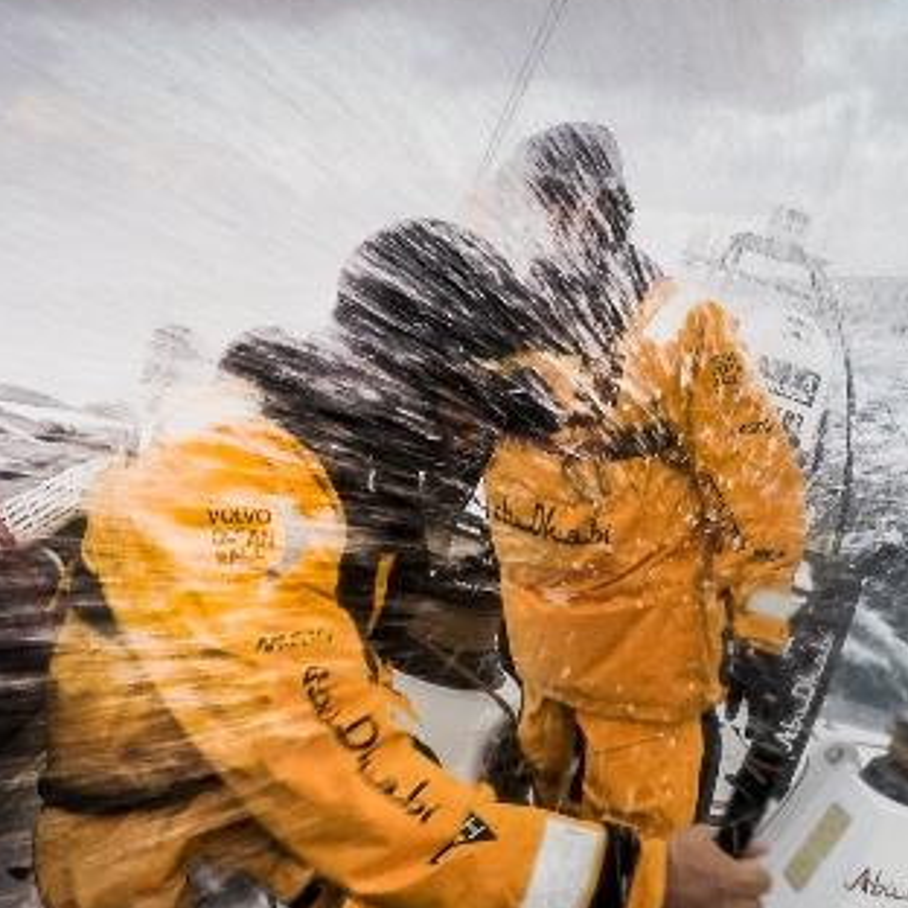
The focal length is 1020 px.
Q: Determine the physical width of the sailor in yellow jacket at (635, 510).
A: Approximately 0.55 metres.
